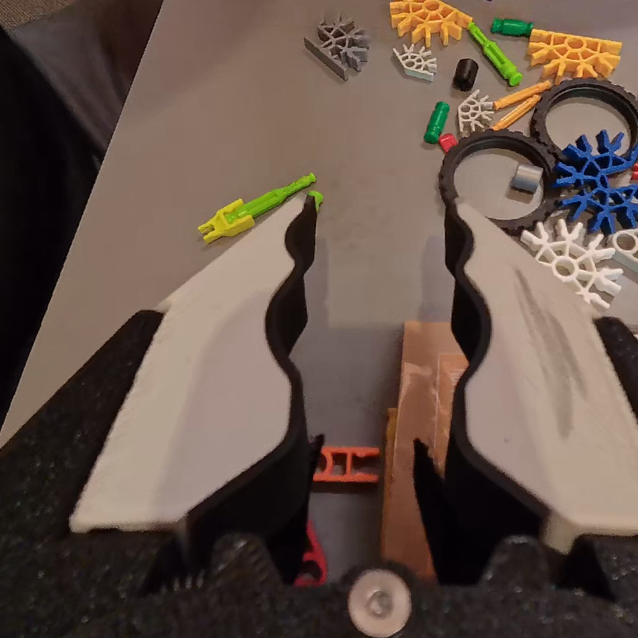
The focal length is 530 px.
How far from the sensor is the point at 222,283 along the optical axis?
0.341 feet

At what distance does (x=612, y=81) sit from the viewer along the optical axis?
0.199 m

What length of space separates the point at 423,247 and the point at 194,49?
14.4 cm

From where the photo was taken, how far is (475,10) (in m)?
0.222

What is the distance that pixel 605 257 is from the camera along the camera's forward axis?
17.2cm

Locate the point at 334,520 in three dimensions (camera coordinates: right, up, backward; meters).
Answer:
(0.006, -0.058, -0.167)

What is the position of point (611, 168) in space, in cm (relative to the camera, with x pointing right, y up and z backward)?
(10.4, 5.4, -17.4)

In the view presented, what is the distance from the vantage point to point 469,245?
113mm

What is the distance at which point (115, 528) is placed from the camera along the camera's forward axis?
0.223 ft

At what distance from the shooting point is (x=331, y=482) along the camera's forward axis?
0.170m

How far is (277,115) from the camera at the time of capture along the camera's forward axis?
0.220 metres

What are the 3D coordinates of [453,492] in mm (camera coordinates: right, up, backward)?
(21, -25, -81)

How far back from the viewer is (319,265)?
19.5 cm
